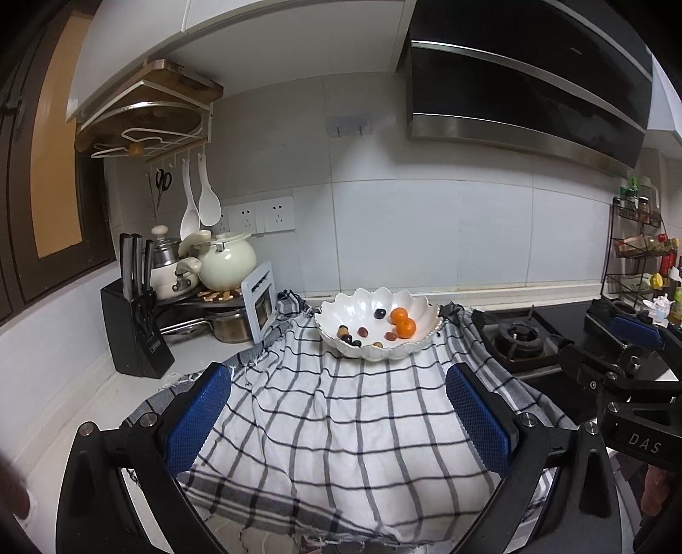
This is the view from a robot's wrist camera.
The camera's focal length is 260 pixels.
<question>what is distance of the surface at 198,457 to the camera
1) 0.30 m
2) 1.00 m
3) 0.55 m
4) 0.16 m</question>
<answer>1</answer>
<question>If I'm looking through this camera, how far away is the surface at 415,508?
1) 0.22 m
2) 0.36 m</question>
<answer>1</answer>
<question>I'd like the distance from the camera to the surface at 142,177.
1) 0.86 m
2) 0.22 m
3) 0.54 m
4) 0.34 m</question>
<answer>3</answer>
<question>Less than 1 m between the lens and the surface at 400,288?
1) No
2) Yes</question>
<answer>2</answer>
